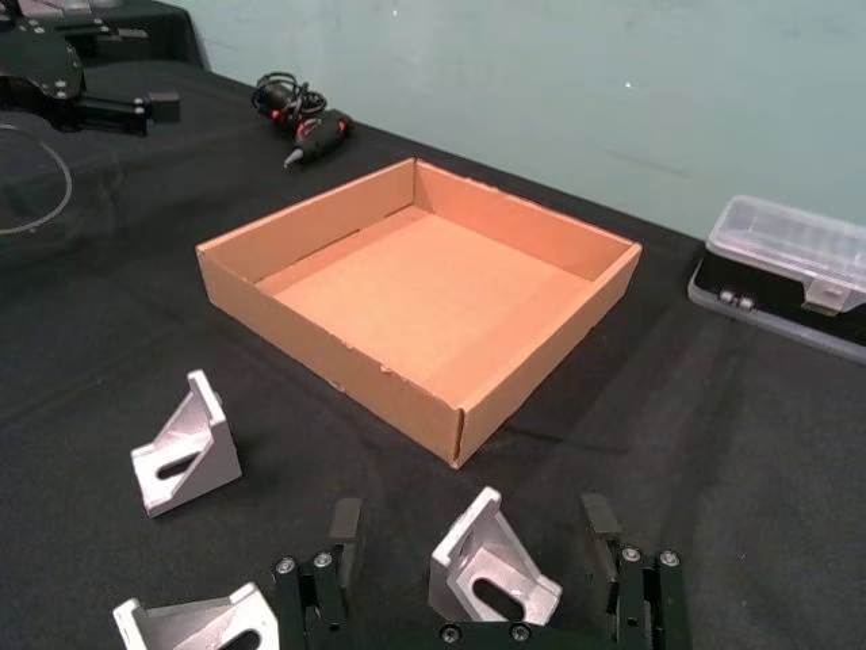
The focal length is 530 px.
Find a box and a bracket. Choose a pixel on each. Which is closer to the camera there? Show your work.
Box: pixel (430, 291), depth ≈ 36.4 cm
Bracket: pixel (482, 551), depth ≈ 21.0 cm
Depths: 21.0 < 36.4
Closer: bracket
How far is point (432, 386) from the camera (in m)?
0.294
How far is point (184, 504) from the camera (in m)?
0.230
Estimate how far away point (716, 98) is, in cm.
62.7
